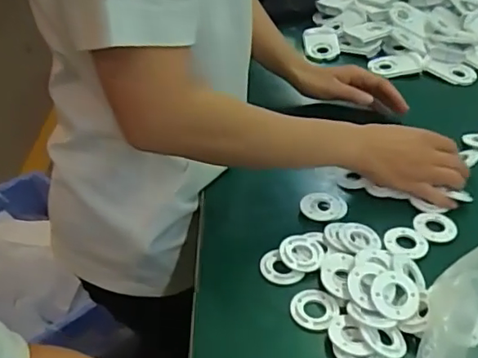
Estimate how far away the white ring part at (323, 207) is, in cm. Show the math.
Edge pixels: (299, 207), (347, 207)
Actual size: about 5.4 cm
Apparent size = 347 - 299 = 48 px
Focal length: about 550 px
Depth = focal length * actual size / apparent size = 550 * 5.4 / 48 = 61.9 cm
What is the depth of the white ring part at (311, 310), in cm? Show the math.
Edge pixels: (289, 310), (339, 310)
Actual size: about 4.7 cm
Apparent size = 339 - 289 = 50 px
Depth = focal length * actual size / apparent size = 550 * 4.7 / 50 = 51.7 cm
